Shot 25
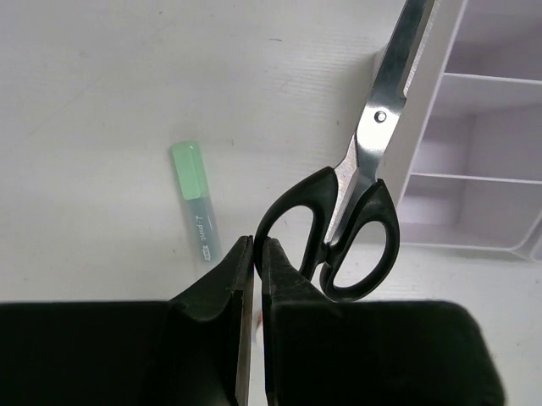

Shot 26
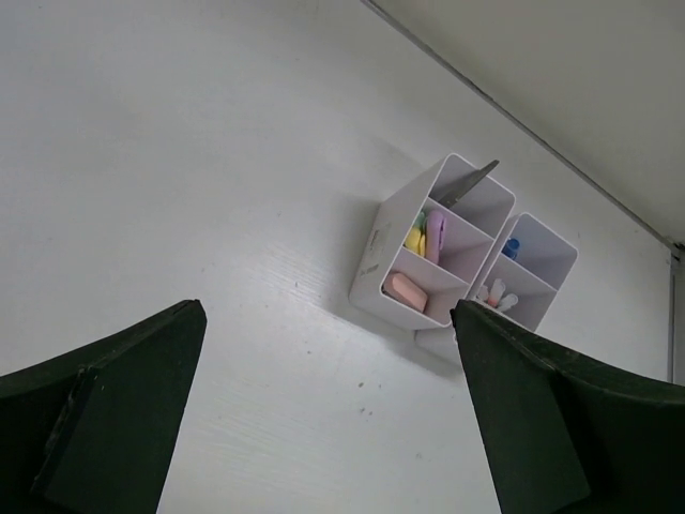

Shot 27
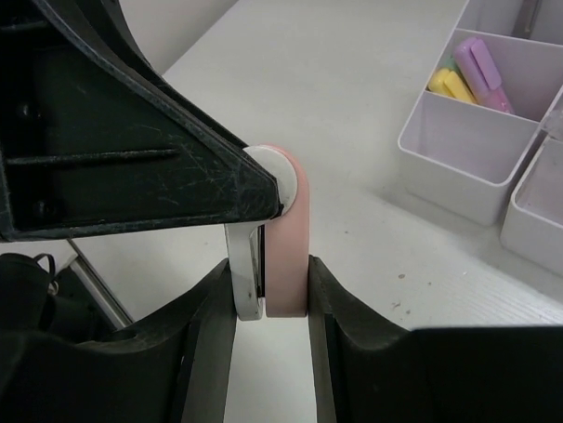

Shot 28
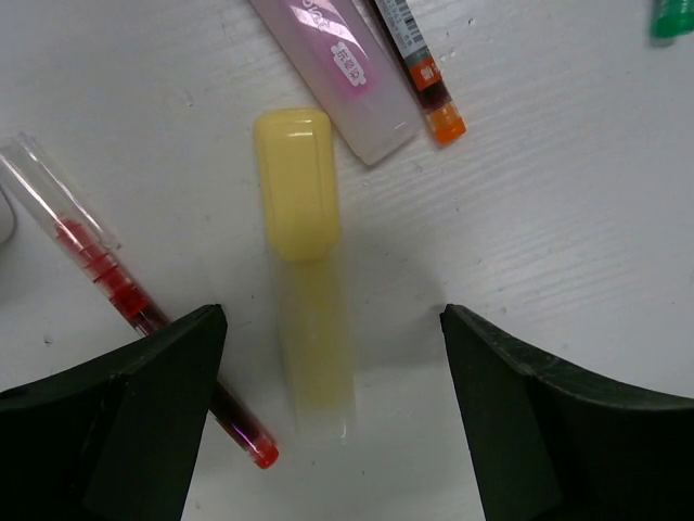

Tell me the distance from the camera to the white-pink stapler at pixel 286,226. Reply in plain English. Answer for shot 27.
Estimated at 0.125 m.

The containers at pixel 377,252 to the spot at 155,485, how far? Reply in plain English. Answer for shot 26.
About 0.363 m.

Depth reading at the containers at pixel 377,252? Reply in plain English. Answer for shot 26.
Looks like 0.458 m.

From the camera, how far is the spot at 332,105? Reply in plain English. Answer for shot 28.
The spot at 332,105 sits about 0.130 m away.

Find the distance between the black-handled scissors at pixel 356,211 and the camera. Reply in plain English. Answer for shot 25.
Depth: 0.136 m.

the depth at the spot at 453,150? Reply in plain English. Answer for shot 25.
Depth: 0.275 m.

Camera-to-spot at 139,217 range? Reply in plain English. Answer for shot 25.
About 0.277 m.

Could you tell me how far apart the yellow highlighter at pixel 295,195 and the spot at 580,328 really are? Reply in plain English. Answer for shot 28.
Best guess: 0.116 m.

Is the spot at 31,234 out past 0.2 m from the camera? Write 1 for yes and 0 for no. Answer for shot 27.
0

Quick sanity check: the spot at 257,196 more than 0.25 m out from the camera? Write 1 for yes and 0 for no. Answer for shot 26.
1

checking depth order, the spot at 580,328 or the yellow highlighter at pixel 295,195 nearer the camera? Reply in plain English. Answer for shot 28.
The yellow highlighter at pixel 295,195 is in front.

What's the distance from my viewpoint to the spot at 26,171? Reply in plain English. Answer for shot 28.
Roughly 0.135 m from the viewpoint.

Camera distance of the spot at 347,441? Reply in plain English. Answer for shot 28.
Approximately 0.168 m.

